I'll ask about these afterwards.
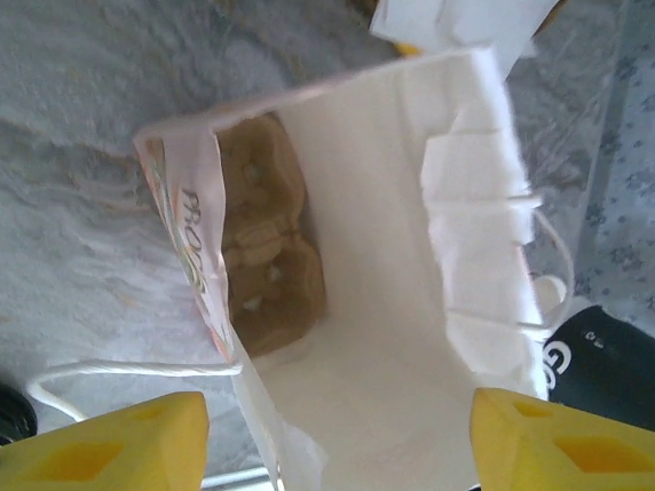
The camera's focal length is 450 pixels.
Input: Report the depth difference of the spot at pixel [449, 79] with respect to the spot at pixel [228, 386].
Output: That's about -251 mm.
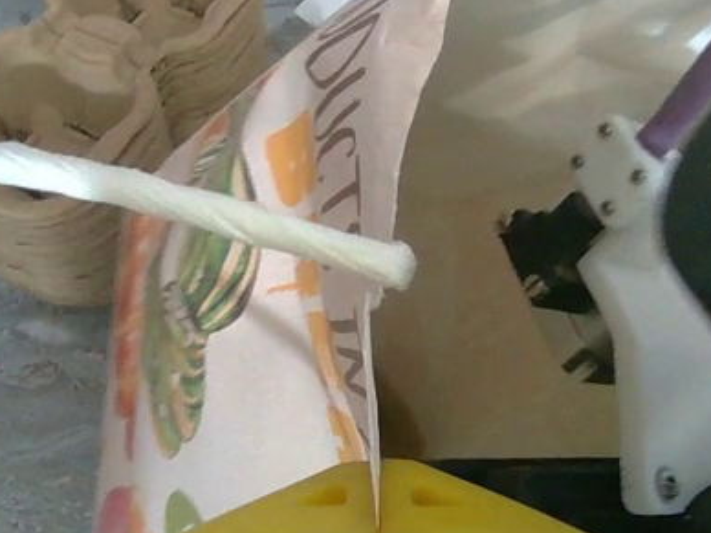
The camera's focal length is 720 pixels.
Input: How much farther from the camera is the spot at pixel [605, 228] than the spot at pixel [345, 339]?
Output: 58 mm.
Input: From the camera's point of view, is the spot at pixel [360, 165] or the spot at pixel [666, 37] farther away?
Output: Farther: the spot at pixel [666, 37]
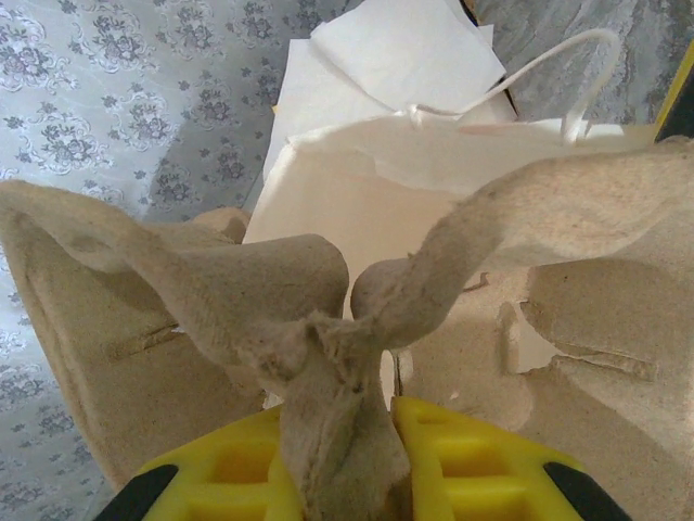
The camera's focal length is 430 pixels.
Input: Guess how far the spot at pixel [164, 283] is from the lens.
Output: I'd estimate 63 mm.
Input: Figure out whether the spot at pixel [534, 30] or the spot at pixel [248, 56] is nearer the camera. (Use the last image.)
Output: Looks like the spot at pixel [534, 30].
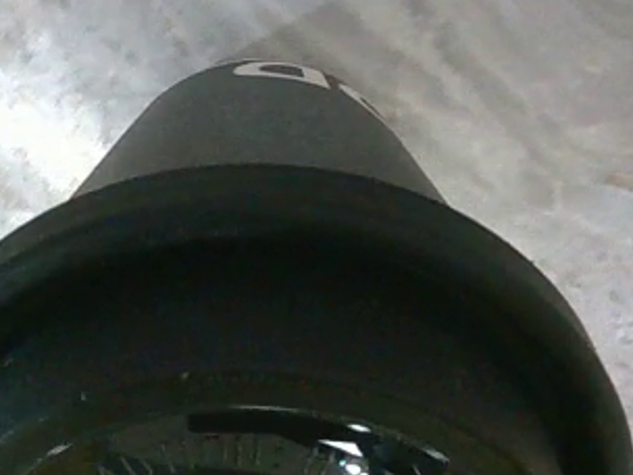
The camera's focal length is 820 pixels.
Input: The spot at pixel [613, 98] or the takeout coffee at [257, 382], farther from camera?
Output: My answer is the spot at pixel [613, 98].
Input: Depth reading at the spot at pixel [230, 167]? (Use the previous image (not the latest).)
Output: That's 591 mm.
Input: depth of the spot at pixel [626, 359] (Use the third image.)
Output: Depth: 108 mm.
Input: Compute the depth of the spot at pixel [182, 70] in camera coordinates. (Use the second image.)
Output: It's about 373 mm away.
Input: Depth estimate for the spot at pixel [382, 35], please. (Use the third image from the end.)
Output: The depth is 97 mm.
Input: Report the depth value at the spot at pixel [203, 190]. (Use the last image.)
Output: I'd estimate 77 mm.
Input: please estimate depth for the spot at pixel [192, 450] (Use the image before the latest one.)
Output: That's 68 mm.
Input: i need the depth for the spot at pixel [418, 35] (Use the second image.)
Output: It's about 94 mm away.
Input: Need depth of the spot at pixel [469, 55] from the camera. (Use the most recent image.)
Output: I'd estimate 182 mm.
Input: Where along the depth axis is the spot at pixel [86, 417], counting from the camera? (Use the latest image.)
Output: It's roughly 68 mm from the lens.
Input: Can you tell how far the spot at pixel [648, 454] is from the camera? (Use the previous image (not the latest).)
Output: That's 106 mm.
